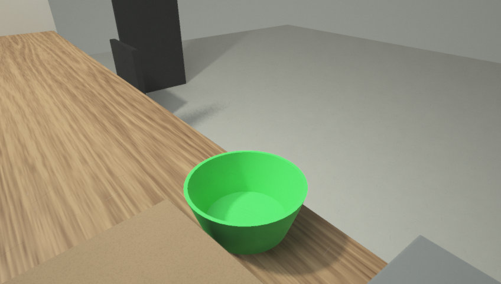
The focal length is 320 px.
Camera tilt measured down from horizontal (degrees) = 29
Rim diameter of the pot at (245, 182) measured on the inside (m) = 0.108
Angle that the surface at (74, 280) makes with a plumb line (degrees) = 90
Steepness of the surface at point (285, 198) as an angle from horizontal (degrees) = 72
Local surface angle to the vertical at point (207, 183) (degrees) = 17
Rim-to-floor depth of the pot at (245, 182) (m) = 0.043
